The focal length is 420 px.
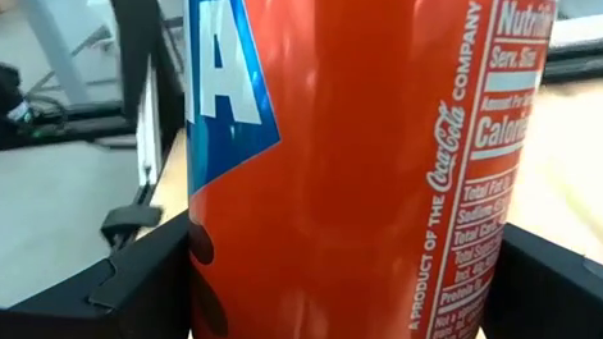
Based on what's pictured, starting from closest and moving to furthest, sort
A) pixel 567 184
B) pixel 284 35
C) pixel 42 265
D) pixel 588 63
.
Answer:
1. pixel 284 35
2. pixel 567 184
3. pixel 588 63
4. pixel 42 265

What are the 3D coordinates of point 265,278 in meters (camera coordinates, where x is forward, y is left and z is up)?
(0.071, 0.006, -0.018)

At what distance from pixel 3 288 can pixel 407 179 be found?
6.033ft

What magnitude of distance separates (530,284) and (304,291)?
42 mm

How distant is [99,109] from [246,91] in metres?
0.605

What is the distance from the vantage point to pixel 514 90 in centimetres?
6.6

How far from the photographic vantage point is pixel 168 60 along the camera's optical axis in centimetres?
50.8

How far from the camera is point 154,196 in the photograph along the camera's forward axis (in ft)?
1.490

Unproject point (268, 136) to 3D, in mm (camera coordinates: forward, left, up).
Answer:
(64, 5, 5)

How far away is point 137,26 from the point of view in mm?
112

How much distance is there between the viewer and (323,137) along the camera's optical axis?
0.201ft

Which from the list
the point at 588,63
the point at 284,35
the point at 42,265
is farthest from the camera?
the point at 42,265

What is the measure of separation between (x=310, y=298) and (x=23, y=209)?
7.034ft

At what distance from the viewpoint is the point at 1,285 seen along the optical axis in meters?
1.494

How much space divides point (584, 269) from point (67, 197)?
208.3 centimetres

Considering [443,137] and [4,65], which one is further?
[4,65]

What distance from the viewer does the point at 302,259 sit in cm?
6.8

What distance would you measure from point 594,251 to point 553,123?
0.181m

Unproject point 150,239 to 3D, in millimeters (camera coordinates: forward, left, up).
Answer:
(84, 31, -14)

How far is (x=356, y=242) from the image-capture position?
66mm

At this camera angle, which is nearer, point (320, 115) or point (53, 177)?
point (320, 115)

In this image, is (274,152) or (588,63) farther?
(588,63)

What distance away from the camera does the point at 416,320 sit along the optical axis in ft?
0.240
